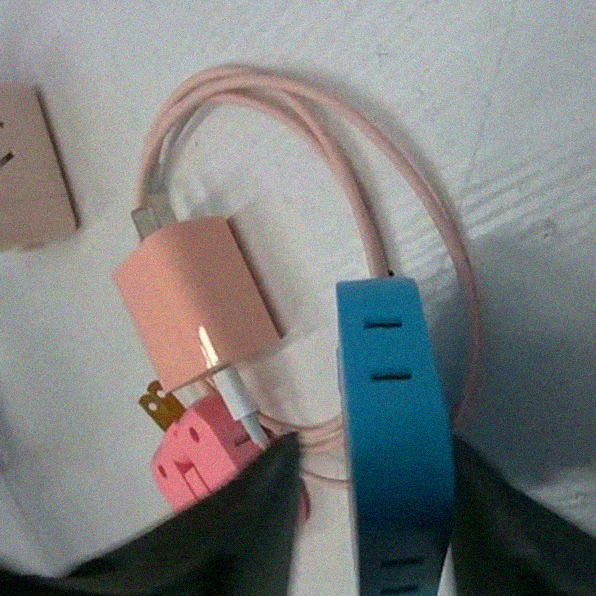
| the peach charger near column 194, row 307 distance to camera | 178 mm. |
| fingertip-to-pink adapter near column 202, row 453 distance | 87 mm. |
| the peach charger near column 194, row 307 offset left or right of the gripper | Left 50 mm. |
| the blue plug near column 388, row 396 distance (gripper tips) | 45 mm. |
